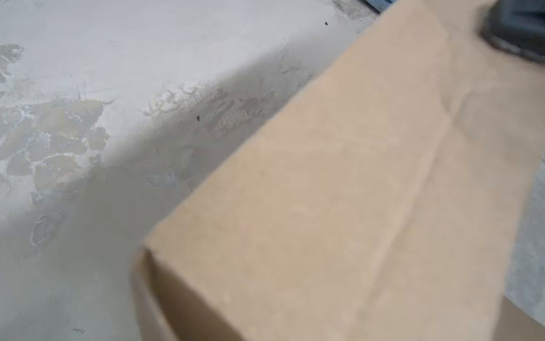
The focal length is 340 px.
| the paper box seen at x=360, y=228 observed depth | 5.8 cm |
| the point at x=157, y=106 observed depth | 26.6 cm |
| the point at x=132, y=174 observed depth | 22.5 cm |
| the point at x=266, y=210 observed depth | 5.7 cm |
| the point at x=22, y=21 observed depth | 27.5 cm |
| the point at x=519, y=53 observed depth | 10.9 cm |
